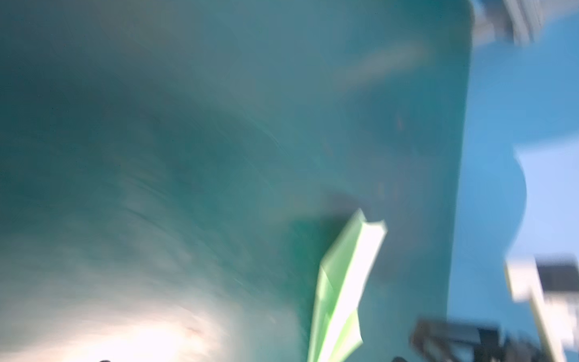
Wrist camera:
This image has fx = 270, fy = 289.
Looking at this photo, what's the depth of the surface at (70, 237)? 14 centimeters
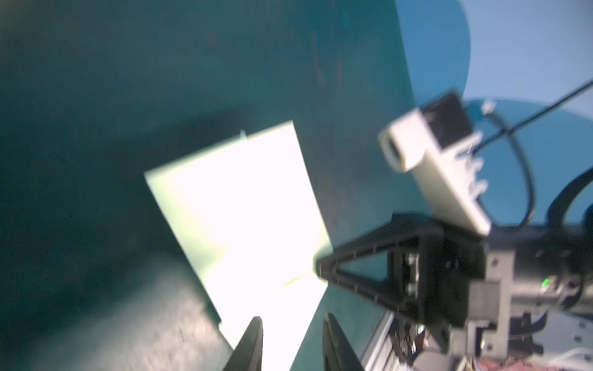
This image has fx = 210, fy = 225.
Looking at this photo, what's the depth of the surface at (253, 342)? 7 centimeters
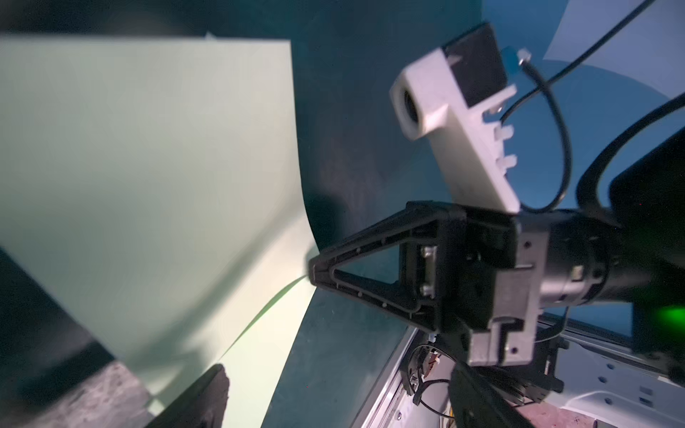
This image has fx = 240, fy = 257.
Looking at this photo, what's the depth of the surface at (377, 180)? 21 centimeters
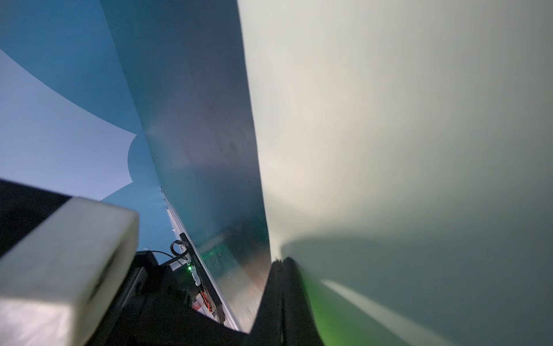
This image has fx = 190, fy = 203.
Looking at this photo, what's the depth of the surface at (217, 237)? 20 centimeters
